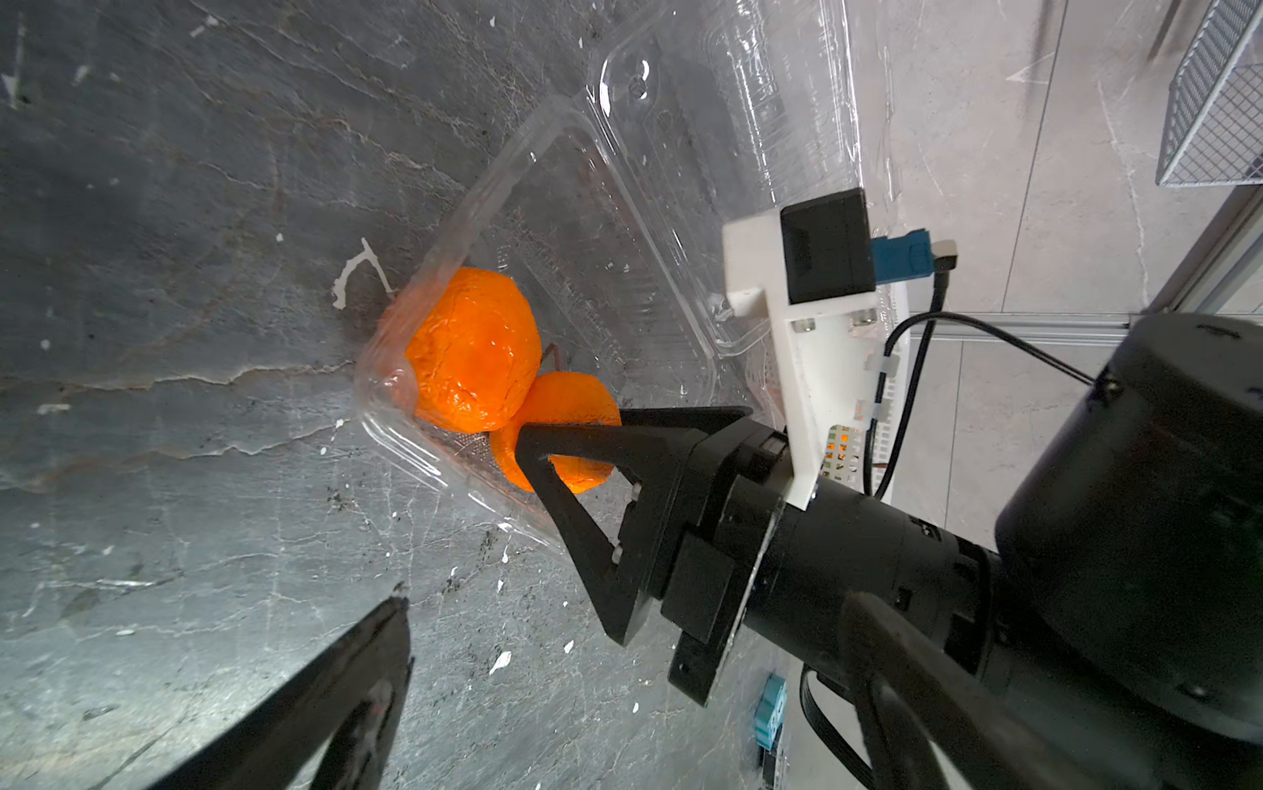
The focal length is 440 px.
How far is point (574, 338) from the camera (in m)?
0.25
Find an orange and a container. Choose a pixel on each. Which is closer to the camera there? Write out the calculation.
Orange: at (471, 352), depth ≈ 15.0 cm
Container: at (620, 261), depth ≈ 27.5 cm
Depths: 15.0 < 27.5
Closer: orange
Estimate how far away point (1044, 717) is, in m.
0.11
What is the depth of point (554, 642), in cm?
25.5
